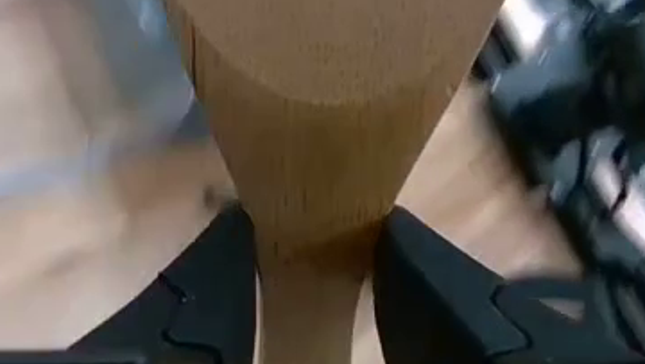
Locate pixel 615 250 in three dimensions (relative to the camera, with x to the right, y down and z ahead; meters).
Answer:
(0.263, 0.060, 0.563)

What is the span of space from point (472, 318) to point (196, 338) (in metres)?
0.031

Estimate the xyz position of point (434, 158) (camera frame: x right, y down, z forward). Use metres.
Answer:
(0.091, -0.020, 0.495)

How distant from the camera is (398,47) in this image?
0.081 metres

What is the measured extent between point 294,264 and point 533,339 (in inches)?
1.76

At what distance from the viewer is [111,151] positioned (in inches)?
12.55

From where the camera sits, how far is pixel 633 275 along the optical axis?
552 mm

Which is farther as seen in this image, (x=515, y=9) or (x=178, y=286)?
(x=515, y=9)

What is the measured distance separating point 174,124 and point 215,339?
0.979 feet

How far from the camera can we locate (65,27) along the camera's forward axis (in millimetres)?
321

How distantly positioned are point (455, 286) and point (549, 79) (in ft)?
1.748

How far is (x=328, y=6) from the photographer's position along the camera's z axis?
0.077m

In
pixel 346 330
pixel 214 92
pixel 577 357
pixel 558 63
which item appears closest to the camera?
pixel 577 357

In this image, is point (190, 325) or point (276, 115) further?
point (276, 115)

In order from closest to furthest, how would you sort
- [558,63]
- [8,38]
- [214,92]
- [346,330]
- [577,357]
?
[577,357] < [214,92] < [346,330] < [8,38] < [558,63]

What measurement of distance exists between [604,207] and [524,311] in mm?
561

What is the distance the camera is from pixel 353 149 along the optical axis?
0.291 ft

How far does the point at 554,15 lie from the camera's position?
684 millimetres

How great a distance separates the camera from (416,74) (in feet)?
0.273

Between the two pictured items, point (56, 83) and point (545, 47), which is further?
point (545, 47)

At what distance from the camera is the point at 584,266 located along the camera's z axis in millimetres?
574

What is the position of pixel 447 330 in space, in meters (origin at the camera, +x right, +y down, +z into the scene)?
(0.014, 0.017, 0.072)

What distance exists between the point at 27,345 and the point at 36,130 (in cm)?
11.0
